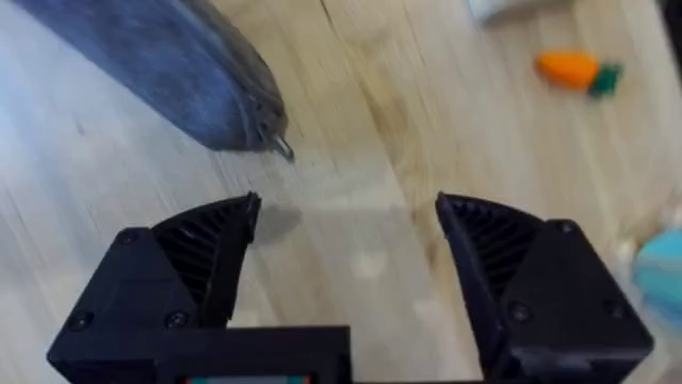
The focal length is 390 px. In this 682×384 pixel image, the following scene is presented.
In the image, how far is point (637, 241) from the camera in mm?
391

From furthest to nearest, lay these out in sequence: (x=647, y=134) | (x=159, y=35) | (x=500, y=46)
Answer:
1. (x=647, y=134)
2. (x=500, y=46)
3. (x=159, y=35)

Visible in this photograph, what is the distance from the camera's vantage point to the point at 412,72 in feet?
1.128

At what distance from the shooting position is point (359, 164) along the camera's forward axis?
0.334 meters

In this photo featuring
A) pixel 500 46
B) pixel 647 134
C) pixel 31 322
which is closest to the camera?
pixel 31 322

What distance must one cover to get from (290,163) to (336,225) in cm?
6.5

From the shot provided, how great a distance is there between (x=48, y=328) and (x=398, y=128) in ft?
1.027

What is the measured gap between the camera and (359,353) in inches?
13.03

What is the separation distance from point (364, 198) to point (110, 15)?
0.718 ft

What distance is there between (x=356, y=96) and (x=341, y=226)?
0.367 ft

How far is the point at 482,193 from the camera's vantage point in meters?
0.357

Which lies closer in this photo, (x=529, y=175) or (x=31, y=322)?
(x=31, y=322)

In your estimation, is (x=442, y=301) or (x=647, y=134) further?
(x=647, y=134)

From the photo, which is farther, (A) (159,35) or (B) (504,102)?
(B) (504,102)

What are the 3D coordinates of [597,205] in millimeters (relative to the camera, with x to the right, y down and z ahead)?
(247, 18, 383)

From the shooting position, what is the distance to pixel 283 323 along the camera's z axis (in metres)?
0.320

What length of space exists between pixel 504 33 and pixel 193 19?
27.5 centimetres

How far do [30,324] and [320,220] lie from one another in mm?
227

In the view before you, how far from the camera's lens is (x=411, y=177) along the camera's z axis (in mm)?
343

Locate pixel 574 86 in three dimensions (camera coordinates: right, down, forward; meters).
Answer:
(0.215, -0.094, 0.366)

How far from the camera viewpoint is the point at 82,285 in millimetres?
294

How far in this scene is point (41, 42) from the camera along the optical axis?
0.953 ft

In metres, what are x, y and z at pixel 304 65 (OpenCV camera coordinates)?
(-0.034, -0.101, 0.326)
